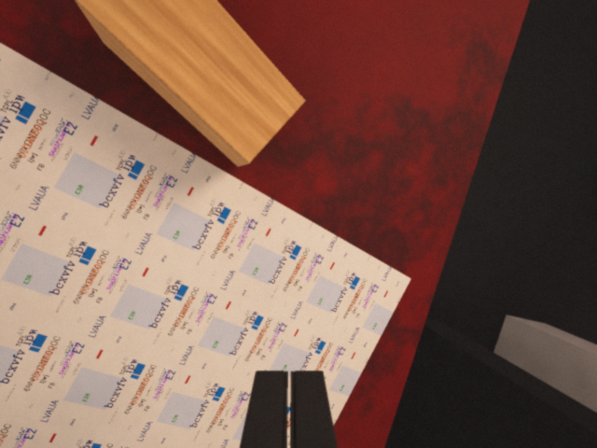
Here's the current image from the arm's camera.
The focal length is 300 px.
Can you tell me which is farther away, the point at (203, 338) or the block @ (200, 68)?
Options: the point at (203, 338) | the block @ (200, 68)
the point at (203, 338)
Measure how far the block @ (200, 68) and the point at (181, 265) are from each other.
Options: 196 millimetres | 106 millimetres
106 millimetres
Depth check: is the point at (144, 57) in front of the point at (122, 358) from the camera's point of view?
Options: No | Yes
Yes
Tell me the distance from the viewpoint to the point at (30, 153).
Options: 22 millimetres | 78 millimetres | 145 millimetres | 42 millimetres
145 millimetres
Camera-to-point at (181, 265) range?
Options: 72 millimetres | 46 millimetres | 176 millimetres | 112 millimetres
176 millimetres
